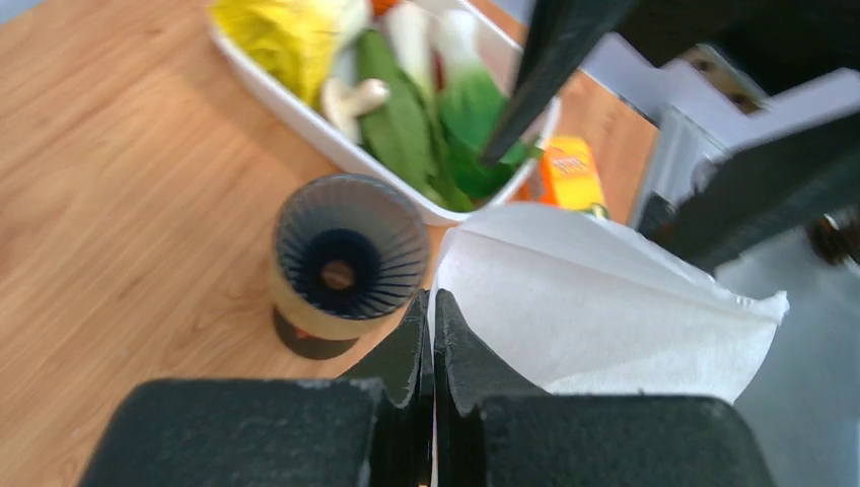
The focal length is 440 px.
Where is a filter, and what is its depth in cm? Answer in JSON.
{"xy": [350, 233], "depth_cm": 32.3}
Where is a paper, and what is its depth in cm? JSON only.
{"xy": [595, 311], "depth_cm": 15.0}
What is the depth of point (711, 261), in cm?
14.8
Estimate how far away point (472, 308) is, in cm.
15.1
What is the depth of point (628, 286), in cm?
14.9
